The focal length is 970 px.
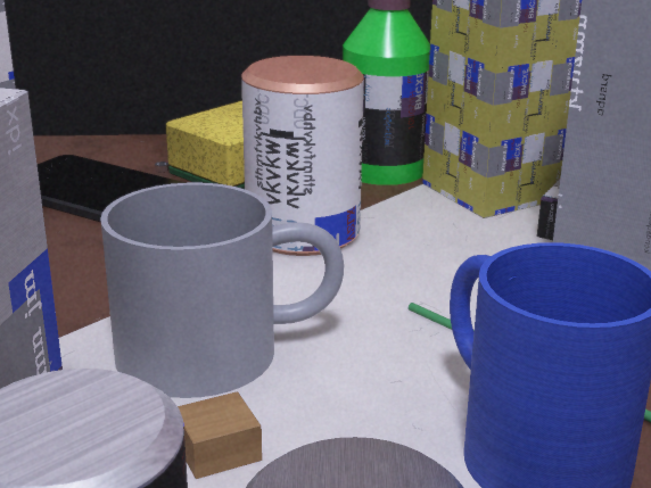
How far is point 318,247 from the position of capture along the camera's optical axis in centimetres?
48.5

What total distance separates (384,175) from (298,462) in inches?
14.93

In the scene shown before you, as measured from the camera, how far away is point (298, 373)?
1.593ft

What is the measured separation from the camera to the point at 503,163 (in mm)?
652

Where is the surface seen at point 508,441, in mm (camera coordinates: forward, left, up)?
(385, -73, -79)

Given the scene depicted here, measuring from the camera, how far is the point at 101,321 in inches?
20.95

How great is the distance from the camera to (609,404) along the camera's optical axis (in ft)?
1.21

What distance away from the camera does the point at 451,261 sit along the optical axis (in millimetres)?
603

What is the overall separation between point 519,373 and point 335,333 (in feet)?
0.55

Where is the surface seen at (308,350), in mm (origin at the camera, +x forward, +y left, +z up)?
(505, 9, -56)

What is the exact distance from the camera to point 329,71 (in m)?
0.59

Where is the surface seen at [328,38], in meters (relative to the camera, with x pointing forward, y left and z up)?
(1.028, -0.003, 0.218)

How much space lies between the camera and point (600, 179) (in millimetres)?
532

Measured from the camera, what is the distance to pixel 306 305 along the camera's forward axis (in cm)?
49.8
